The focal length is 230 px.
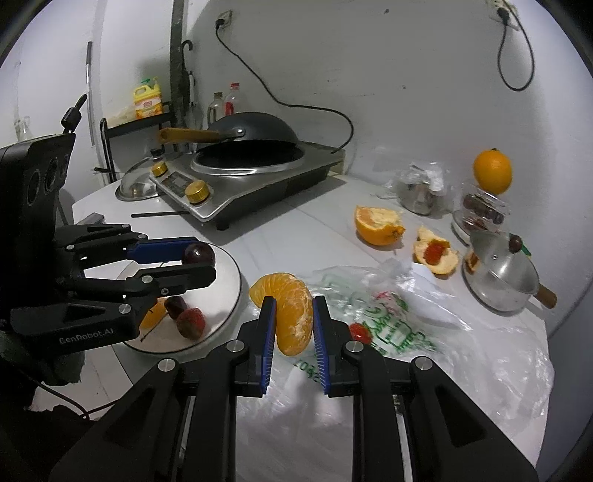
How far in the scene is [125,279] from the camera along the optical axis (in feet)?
0.827

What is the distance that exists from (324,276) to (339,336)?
168 mm

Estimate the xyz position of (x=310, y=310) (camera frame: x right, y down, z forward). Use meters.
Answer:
(0.009, 0.035, 0.114)

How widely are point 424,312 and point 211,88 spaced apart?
110.2 cm

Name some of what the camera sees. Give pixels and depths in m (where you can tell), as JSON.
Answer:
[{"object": "bag", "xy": [408, 326]}, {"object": "plate", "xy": [226, 267], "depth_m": 0.289}, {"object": "segment", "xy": [293, 315], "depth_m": 0.111}]

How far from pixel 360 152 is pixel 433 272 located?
43.0 cm

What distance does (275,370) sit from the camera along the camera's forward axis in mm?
206

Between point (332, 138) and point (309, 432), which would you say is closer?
point (309, 432)

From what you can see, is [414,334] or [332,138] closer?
[414,334]

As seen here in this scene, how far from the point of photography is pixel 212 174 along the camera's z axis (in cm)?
41.4

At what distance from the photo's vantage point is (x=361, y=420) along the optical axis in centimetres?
4.6

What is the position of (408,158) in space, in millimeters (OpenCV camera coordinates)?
(311, -227, 534)

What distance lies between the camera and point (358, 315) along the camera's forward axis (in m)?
0.258

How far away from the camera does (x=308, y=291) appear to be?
123 mm

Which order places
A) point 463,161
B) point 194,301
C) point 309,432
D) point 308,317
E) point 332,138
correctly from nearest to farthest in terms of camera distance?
point 308,317 < point 309,432 < point 194,301 < point 463,161 < point 332,138

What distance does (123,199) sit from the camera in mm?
513

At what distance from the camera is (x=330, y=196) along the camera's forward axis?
53.2cm

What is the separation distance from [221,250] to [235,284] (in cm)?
6.5
